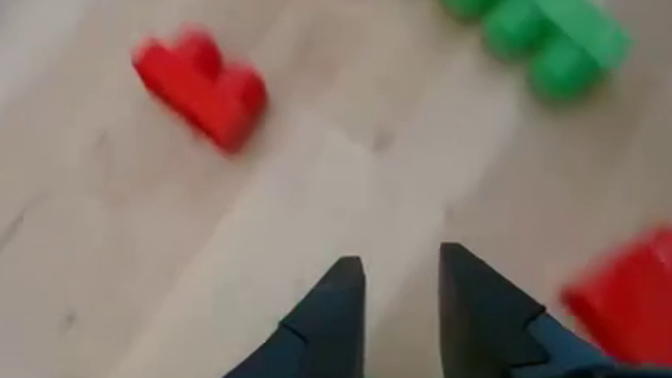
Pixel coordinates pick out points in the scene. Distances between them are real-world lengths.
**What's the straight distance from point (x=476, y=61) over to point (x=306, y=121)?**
88 millimetres.

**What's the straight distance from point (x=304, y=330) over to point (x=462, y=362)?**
25 millimetres.

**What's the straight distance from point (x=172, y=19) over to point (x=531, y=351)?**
267 millimetres.

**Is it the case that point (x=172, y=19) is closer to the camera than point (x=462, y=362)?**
No.

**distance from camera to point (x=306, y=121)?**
267 millimetres.

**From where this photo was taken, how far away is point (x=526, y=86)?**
263 millimetres.

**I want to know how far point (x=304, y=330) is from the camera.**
74 millimetres.

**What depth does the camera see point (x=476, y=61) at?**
268 millimetres.

